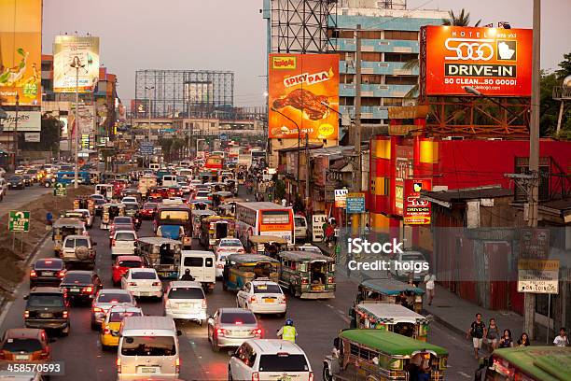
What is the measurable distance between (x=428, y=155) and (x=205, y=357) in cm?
2917

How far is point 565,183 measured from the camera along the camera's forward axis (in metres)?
55.7

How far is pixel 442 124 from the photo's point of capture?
200 ft

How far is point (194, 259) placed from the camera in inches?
1879

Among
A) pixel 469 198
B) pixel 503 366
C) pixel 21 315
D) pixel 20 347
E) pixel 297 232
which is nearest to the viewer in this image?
pixel 503 366

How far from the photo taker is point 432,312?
43531 millimetres

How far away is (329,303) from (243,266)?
378 cm

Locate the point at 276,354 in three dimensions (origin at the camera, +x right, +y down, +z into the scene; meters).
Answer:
(-0.19, 3.55, 25.23)

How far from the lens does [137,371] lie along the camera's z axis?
26328 millimetres

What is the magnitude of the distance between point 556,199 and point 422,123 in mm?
20819

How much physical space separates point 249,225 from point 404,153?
9.30m

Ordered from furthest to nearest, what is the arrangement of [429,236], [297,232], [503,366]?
[297,232] → [429,236] → [503,366]

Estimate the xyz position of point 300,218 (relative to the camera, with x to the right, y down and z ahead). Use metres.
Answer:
(1.04, 1.92, 78.50)

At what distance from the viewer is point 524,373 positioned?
2100cm

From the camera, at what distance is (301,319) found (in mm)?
41094

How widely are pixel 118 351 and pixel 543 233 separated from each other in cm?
1460

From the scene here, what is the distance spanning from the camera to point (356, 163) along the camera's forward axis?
53188 millimetres

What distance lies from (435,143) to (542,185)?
7.44 metres

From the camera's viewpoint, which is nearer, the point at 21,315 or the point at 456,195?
the point at 21,315

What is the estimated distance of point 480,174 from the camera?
57.1 m

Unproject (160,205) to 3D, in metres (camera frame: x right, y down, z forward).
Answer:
(-7.52, 0.93, 70.31)

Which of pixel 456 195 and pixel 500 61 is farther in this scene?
pixel 500 61
